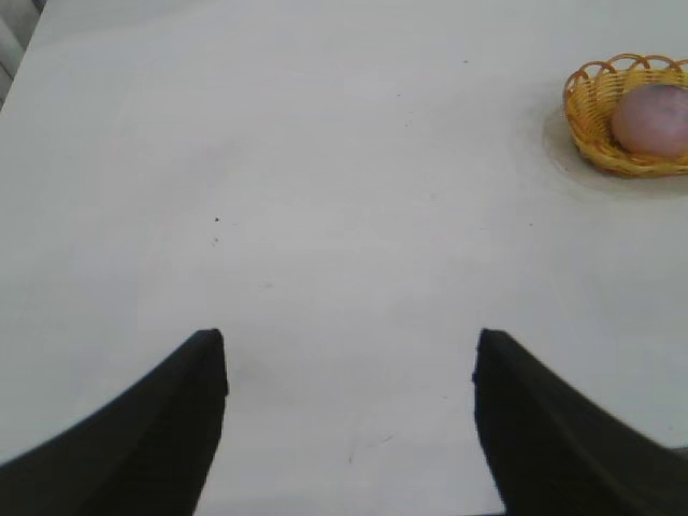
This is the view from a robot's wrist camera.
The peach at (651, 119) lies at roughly 412 millimetres from the camera.
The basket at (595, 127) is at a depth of 453 millimetres.
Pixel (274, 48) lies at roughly 548 millimetres from the camera.
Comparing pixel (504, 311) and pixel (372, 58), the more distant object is pixel (372, 58).
